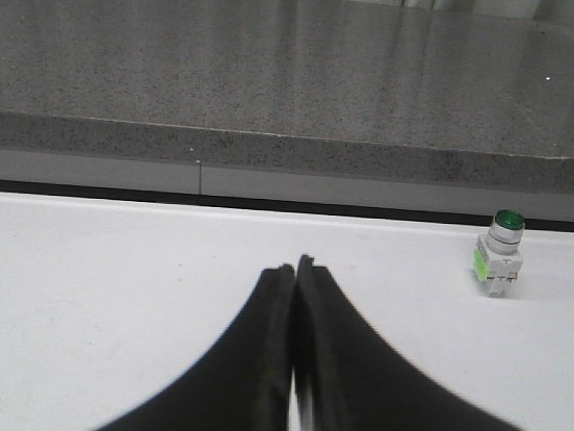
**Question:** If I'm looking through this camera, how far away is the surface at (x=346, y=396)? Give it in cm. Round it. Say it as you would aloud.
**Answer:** Seven centimetres

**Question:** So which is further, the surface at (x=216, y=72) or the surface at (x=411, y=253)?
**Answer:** The surface at (x=216, y=72)

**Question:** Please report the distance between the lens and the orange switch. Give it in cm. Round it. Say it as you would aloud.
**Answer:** Can't see any orange switch

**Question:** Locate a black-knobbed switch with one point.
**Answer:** No black-knobbed switch visible

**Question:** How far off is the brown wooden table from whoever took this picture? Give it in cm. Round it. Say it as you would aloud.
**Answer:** Not in view

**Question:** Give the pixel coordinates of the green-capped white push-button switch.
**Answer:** (x=500, y=252)

